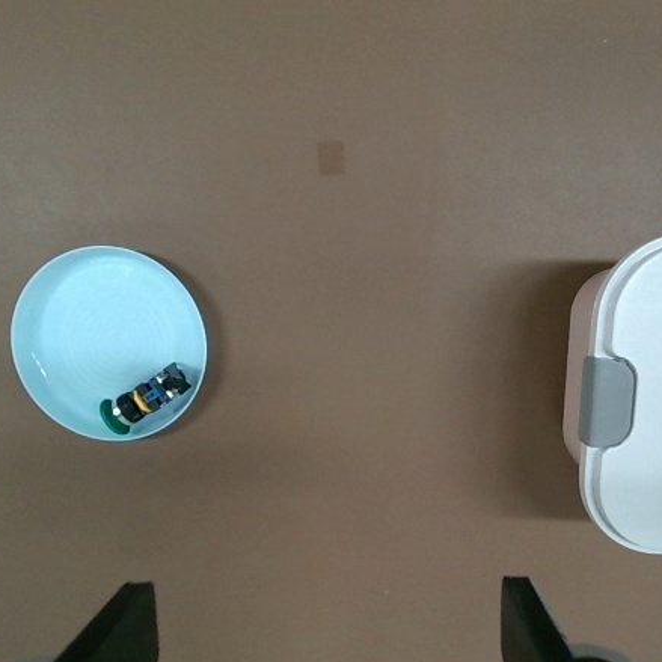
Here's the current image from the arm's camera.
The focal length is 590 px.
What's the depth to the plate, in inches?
22.0 in
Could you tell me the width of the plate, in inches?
7.4 in
